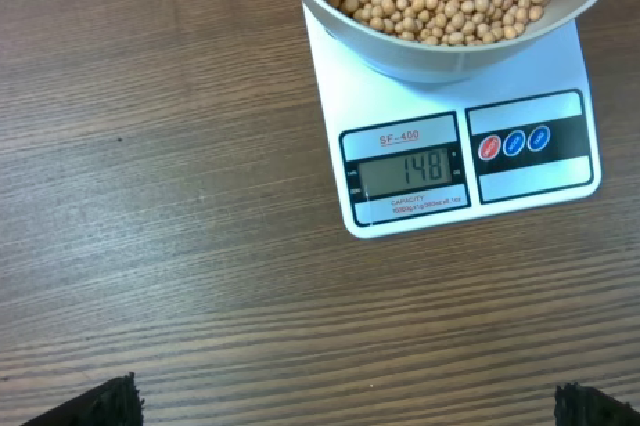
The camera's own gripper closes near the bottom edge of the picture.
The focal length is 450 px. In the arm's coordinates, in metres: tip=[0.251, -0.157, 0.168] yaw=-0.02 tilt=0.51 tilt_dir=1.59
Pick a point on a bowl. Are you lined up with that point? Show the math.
Bowl: pixel (412, 61)
Where the gripper would land: (363, 319)
Error right in the picture ≈ 0.020 m
Error up in the picture ≈ 0.118 m
Picture right, in the arm's axes = (cos(yaw), sin(yaw)) = (cos(-0.02), sin(-0.02)) = (1.000, -0.020)
Picture up, in the arm's axes = (-sin(yaw), cos(yaw)) = (0.020, 1.000)
Move = error right * picture right + error up * picture up = 0.020 * (1.000, -0.020) + 0.118 * (0.020, 1.000) = (0.022, 0.118) m
Target = tip + move = (0.251, -0.157) + (0.022, 0.118) = (0.273, -0.039) m
Distance to move = sqrt(0.022^2 + 0.118^2) = 0.120 m
Lined up (within 0.02 m)? 0.120 >= 0.02, so no
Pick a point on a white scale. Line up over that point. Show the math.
White scale: pixel (474, 148)
Where the gripper would land: (363, 319)
Error right in the picture ≈ 0.062 m
Error up in the picture ≈ 0.100 m
Picture right, in the arm's axes = (cos(yaw), sin(yaw)) = (cos(-0.02), sin(-0.02)) = (1.000, -0.020)
Picture up, in the arm's axes = (-sin(yaw), cos(yaw)) = (0.020, 1.000)
Move = error right * picture right + error up * picture up = 0.062 * (1.000, -0.020) + 0.100 * (0.020, 1.000) = (0.064, 0.099) m
Target = tip + move = (0.251, -0.157) + (0.064, 0.099) = (0.315, -0.058) m
Distance to move = sqrt(0.064^2 + 0.099^2) = 0.118 m
Lined up before moving (within 0.02 m)? 0.118 >= 0.02, so no
